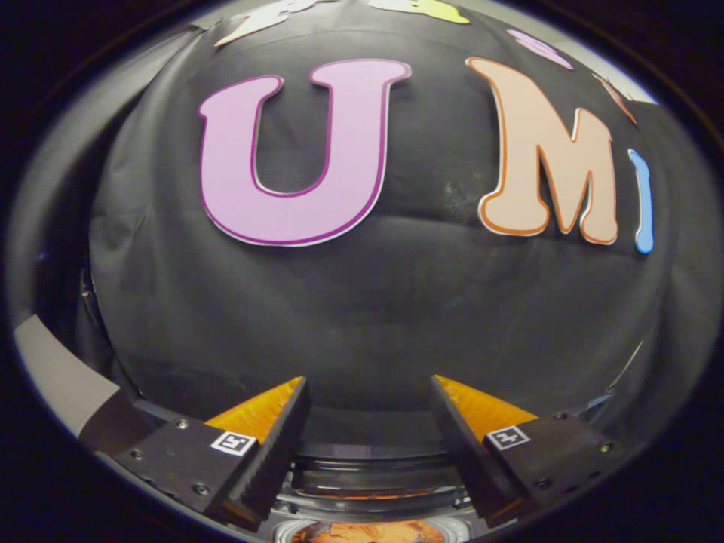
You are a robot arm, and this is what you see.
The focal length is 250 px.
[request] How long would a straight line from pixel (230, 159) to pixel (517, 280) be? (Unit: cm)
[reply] 41.0 cm
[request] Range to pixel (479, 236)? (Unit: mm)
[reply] 263 mm
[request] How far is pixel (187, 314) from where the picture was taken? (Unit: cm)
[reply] 33.4 cm
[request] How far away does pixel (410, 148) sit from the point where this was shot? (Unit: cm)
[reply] 23.3 cm
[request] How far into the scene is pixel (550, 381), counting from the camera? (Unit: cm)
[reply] 33.0 cm
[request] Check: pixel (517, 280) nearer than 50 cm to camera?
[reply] Yep
